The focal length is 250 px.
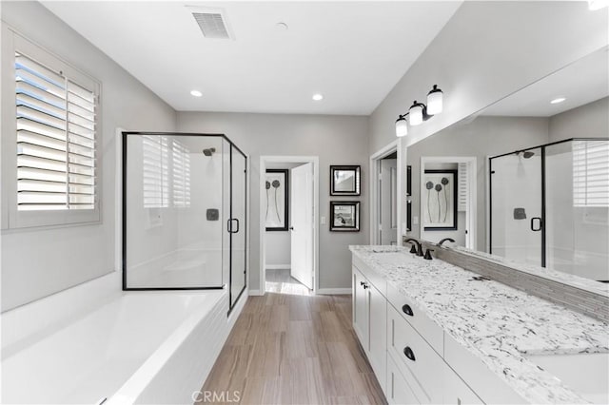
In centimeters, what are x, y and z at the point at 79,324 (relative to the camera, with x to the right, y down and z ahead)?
(-153, 83, 170)

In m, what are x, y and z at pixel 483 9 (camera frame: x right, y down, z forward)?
(1.07, -1.15, 1.49)

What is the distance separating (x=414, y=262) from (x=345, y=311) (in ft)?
5.05

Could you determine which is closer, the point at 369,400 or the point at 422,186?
the point at 369,400

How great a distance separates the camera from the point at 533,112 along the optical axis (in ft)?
3.89

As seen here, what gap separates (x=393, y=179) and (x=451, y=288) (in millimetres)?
2030

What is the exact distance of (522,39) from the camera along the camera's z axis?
1245mm

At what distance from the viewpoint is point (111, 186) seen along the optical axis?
229cm

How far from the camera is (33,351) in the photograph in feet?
4.62

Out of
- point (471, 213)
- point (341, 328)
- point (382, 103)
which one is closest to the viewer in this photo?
point (471, 213)

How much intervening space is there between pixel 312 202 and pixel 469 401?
3.01 metres

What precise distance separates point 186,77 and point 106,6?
98 centimetres

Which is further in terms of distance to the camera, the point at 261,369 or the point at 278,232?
the point at 278,232

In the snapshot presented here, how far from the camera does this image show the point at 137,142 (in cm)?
243

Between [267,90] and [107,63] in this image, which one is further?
[267,90]

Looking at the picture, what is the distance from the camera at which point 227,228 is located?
275 cm

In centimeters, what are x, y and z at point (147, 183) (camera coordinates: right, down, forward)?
(-155, -19, 246)

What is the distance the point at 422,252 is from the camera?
2188mm

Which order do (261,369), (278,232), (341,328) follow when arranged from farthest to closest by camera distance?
(278,232) → (341,328) → (261,369)

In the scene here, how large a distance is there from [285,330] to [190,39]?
2.84 m

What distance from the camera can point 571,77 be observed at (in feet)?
3.35

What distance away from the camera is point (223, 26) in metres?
1.85

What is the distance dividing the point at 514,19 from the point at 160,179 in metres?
2.87
